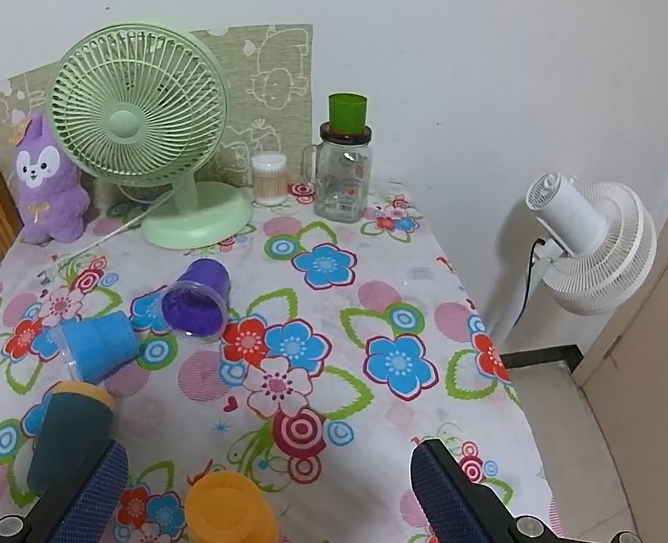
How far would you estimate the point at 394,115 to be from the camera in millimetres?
668

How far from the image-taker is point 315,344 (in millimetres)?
430

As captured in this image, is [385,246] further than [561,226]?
No

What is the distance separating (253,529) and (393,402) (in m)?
0.206

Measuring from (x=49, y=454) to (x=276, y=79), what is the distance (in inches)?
23.56

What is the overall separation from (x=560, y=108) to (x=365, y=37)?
0.443 metres

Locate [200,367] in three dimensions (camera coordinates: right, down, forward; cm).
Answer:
(-14.1, 10.0, 39.3)

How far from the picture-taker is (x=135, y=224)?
0.598 m

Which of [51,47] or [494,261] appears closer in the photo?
[51,47]

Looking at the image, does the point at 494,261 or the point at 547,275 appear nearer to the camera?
the point at 547,275

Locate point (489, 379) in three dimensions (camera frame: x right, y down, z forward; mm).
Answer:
(177, 113, 410)

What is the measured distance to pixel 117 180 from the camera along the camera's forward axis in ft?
1.493

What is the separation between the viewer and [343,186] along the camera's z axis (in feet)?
1.877

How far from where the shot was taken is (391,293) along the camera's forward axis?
19.75 inches

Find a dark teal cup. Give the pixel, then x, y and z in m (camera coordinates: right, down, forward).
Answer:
[70, 434], at (-0.224, 0.134, 0.264)

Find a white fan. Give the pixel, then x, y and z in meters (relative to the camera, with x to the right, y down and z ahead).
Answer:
[588,237], at (0.491, -0.085, 0.651)

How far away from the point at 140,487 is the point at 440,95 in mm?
732

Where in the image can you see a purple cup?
[198, 298]

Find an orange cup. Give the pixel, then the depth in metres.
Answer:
(231, 531), 0.204 metres

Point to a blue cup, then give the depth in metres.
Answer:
(98, 344), 0.341 metres

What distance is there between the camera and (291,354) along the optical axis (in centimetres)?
41.7

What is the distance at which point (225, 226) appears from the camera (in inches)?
22.48
